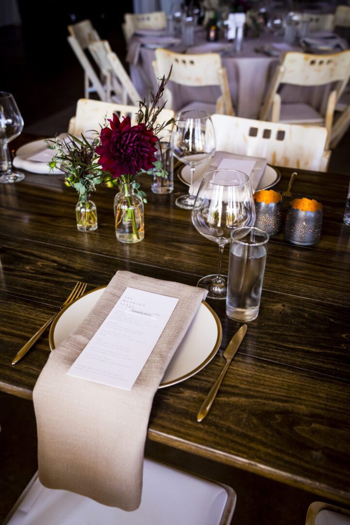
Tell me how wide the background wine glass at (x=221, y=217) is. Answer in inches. Something like 4.1 inches.
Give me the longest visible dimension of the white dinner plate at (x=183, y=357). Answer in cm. I make the white dinner plate at (x=183, y=357) about 25.7 centimeters.
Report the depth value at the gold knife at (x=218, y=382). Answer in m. Roughly 1.032 meters from the viewpoint.
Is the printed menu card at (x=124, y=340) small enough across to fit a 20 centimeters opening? yep
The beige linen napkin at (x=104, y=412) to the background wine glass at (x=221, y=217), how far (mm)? Around 377 millimeters, point to point.
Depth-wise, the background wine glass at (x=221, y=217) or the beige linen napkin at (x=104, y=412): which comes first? The beige linen napkin sits closer.
